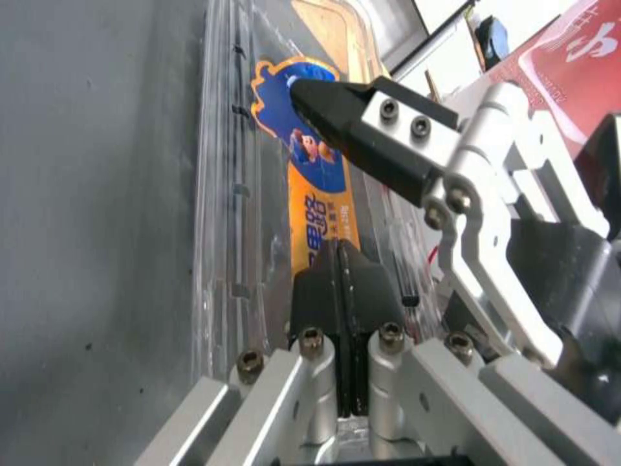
Between the spot at (231, 346) and the spot at (544, 151), the one closer to the camera is the spot at (544, 151).
Between the spot at (429, 22) and the spot at (616, 392), the one closer to the camera is the spot at (616, 392).
From the viewpoint of this photo, the spot at (66, 138) is 4.1 inches away.
